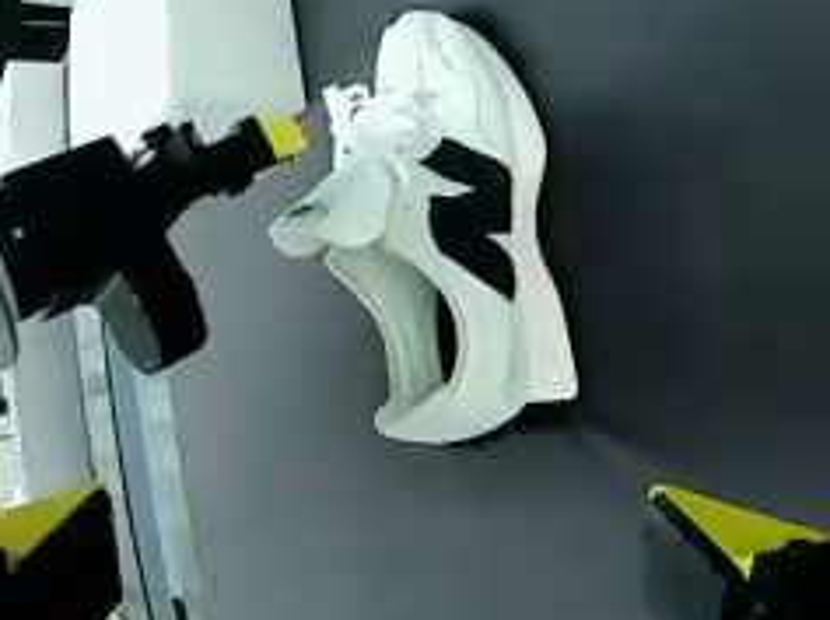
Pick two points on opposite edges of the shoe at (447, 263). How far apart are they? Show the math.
Physical size ≈ 23.0 cm
Edges: (360, 88), (521, 411)
Apparent size = sqrt((521 - 360)^2 + (411 - 88)^2) = 361 px
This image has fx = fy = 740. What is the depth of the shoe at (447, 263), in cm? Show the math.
Distance = focal length * physical size / apparent size = 740 * 23.0 / 361 = 47.1 cm
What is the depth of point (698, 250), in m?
0.375
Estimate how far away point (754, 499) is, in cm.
34.1
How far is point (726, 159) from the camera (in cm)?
36.1
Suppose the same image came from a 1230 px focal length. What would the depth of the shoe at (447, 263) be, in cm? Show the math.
Distance = focal length * physical size / apparent size = 1230 * 23.0 / 361 = 78.4 cm
